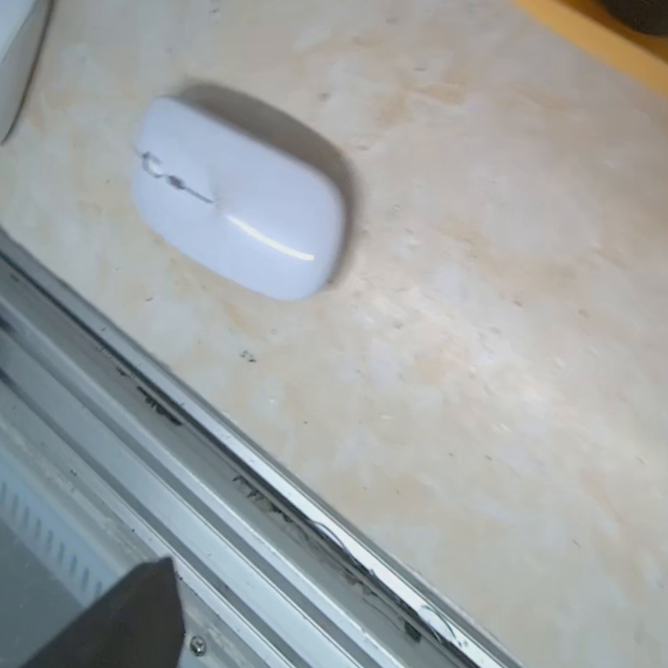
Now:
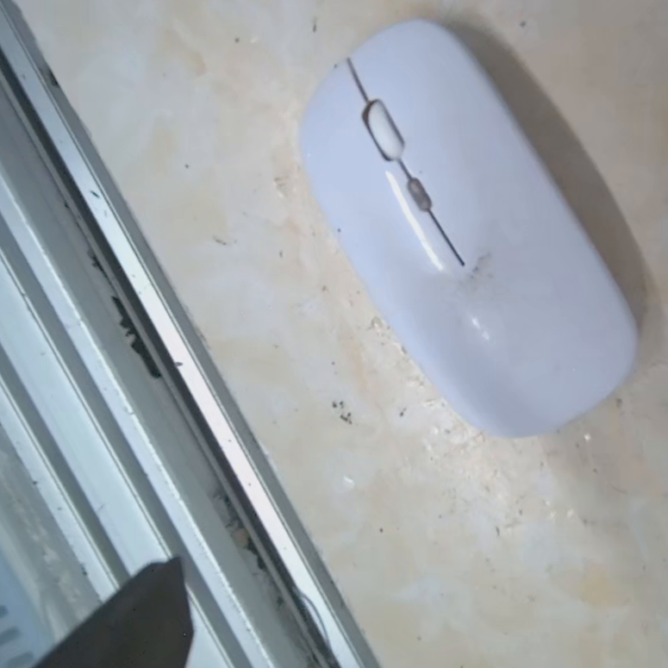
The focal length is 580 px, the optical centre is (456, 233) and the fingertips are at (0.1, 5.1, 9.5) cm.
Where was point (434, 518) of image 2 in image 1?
[325, 390]
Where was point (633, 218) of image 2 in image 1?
[309, 120]
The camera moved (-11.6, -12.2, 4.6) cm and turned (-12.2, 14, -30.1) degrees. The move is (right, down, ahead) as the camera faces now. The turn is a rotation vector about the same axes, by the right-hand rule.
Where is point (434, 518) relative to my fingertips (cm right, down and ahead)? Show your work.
Same point in image 1: (325, 390)
Lens distortion: small
With the camera's turn undone = (325, 390) rotated by (12.2, -14, 30.1) degrees = (139, 146)
Parallax in y = 146 - 518 = -372 px
Pixels from centre = 146 - 233 = -87 px
Depth = (focal length × move down - pixels from centre × move ahead) / parallax = (580 × (-12.2) - (-87) × 4.6) / (-372) = (-7076 - (-400.2)) / (-372) = -6675.8 / (-372) = 17.9 cm
Right of the camera ≈ -0.7 cm
Down from the camera ≈ 8.2 cm
Offset = (right, down, depth) - fingertips = (-0.7, 8.2, 17.9) - (0.1, 5.1, 9.5) = (-0.8, 3.1, 8.4) cm
Is that point where the fingertips would close? no
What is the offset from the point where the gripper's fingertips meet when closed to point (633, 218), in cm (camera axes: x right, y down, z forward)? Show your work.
Same point in image 1: (309, 120)
Lens distortion: small
With the camera's turn undone = (309, 120) rotated by (12.2, -14, 30.1) degrees = (261, -139)
Parallax in x = 261 - 633 = -372 px
Pixels from centre = 261 - 456 = -195 px
Depth = (focal length × move right - pixels from centre × move ahead) / parallax = (580 × (-11.6) - (-195) × 4.6) / (-372) = (-6728 - (-897)) / (-372) = -5831 / (-372) = 15.7 cm
Right of the camera = (x - centre x) × depth / focal length = (633 - 456) × 15.7 / 580 = 4.8 cm
Down from the camera = (y - centre y) × depth / focal length = (218 - 233) × 15.7 / 580 = -0.4 cm
Offset = (right, down, depth) - fingertips = (4.8, -0.4, 15.7) - (0.1, 5.1, 9.5) = (4.7, -5.5, 6.2) cm
Is that point where the fingertips would close? no
